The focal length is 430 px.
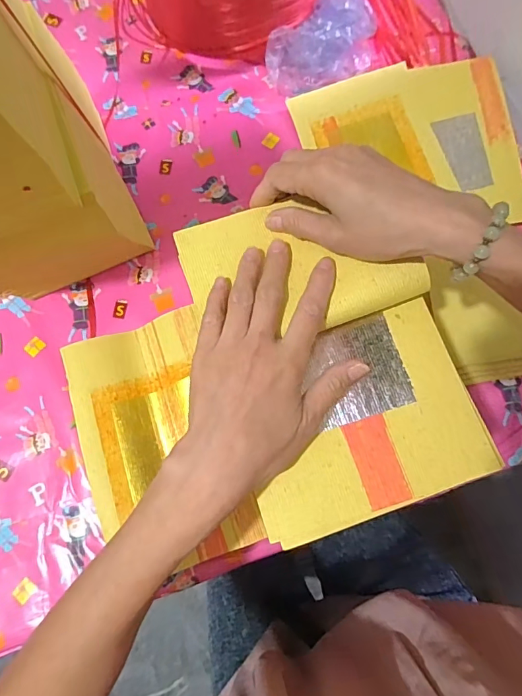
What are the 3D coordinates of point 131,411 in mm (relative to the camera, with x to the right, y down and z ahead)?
(-125, 61, 414)

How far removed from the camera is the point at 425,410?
298 millimetres

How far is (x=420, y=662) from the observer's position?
0.306 m

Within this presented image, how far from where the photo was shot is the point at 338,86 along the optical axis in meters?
0.552

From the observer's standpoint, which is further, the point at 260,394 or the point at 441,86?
the point at 441,86

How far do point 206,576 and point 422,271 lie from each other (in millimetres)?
362

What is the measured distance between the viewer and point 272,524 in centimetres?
28.6

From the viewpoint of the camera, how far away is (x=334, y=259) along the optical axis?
0.309 m

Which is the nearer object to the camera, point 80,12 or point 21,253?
point 21,253

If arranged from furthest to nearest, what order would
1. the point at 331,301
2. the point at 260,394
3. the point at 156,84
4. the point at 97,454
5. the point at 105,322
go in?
the point at 156,84 > the point at 105,322 > the point at 97,454 > the point at 331,301 > the point at 260,394

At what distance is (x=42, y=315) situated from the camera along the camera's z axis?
50.8 cm

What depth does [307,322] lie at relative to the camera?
0.920 ft

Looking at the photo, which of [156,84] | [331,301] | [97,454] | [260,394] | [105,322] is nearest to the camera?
[260,394]

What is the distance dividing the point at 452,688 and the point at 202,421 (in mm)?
218

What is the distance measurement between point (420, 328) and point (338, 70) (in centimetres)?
42.0

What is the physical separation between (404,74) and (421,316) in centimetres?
41.5

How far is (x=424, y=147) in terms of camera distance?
547 mm

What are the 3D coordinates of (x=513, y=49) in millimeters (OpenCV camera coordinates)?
(320, -379, 544)

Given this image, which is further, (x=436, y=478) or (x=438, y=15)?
(x=438, y=15)

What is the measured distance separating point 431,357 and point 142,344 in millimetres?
275

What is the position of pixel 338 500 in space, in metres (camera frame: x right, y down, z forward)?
(0.051, 0.100, 0.286)

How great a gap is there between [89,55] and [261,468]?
63.6cm

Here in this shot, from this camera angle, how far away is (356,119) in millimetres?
553
